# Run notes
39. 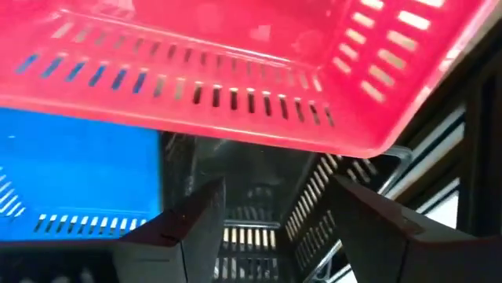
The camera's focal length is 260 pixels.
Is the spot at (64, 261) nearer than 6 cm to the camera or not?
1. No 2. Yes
2
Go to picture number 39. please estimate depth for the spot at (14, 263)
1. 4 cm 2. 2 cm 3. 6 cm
1
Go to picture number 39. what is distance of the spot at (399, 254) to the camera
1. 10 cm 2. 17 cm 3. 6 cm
3
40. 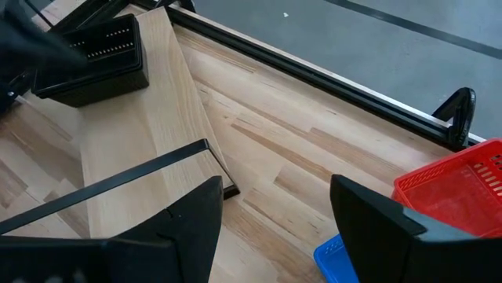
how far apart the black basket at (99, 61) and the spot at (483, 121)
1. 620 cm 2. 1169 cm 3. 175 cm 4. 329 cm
3
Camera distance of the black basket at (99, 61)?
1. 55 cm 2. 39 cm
2
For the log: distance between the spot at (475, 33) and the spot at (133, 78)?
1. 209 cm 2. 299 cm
1
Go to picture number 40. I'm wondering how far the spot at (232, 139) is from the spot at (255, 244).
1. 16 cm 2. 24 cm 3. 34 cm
1
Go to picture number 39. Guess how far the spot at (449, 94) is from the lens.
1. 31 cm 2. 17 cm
2
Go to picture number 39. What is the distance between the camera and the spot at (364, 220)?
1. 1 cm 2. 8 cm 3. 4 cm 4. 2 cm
2
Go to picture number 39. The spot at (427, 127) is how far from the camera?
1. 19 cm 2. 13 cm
1
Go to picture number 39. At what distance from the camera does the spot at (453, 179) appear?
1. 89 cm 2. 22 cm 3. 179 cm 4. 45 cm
2
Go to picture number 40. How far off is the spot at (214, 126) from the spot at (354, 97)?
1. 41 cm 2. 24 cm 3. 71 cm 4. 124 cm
2
